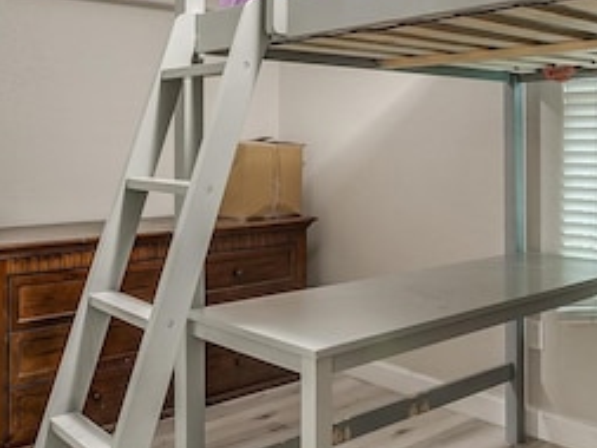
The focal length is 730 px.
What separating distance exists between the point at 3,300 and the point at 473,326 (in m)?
1.69

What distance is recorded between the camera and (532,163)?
8.98 ft

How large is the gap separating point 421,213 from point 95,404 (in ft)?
4.91

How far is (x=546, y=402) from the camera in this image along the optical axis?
2.81 m

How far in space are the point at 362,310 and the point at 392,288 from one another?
283mm

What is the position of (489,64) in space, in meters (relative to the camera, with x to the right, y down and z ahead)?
(0.63, -0.52, 2.31)

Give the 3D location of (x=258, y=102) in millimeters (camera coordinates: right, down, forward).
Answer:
(-197, -642, 3809)

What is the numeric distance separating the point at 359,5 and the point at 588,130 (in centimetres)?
153

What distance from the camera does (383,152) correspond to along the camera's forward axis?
10.9ft

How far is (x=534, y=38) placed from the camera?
1.74 metres

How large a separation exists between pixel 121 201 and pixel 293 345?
0.63 meters

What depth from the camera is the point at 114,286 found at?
6.33 ft

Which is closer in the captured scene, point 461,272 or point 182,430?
point 182,430

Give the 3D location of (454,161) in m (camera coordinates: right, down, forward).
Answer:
(0.66, -0.27, 3.03)

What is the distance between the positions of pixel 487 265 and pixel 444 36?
1.01 metres

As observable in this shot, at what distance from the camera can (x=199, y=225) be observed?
1.62 m

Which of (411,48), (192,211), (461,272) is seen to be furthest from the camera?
(461,272)

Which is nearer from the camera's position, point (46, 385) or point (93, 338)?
point (93, 338)

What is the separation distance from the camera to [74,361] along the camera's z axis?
6.09 feet

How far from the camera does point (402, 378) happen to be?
11.0 ft

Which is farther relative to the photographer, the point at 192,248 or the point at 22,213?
the point at 22,213

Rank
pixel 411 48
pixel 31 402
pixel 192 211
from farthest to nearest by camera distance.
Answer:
pixel 31 402 > pixel 411 48 > pixel 192 211

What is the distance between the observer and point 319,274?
3.77 meters
